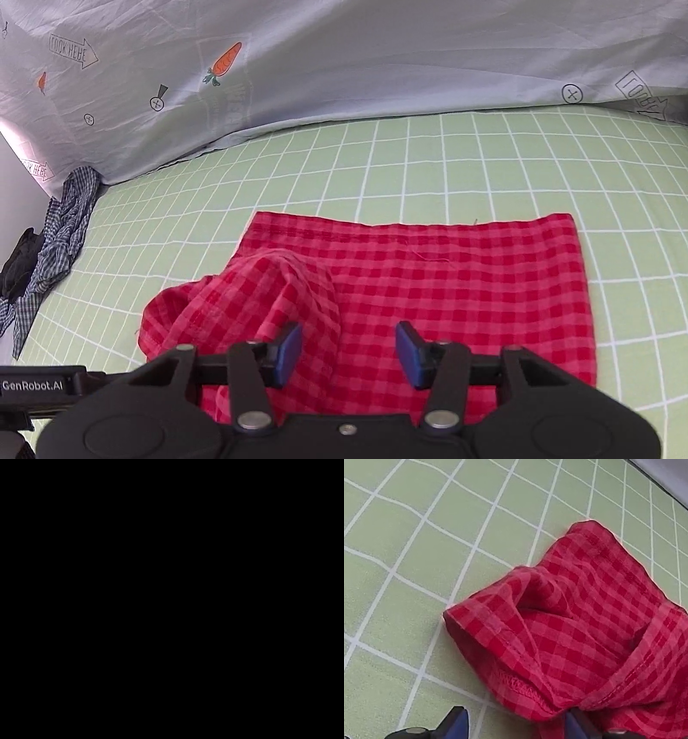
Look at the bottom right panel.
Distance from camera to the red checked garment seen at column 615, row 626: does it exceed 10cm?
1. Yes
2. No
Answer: 1. Yes
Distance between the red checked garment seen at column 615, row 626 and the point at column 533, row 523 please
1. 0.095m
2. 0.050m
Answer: 1. 0.095m
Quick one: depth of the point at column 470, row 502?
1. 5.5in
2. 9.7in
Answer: 2. 9.7in
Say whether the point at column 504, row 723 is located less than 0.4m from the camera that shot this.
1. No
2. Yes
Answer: 2. Yes
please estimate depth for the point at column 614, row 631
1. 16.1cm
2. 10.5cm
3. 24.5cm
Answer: 3. 24.5cm
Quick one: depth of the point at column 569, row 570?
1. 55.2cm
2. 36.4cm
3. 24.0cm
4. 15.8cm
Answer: 3. 24.0cm
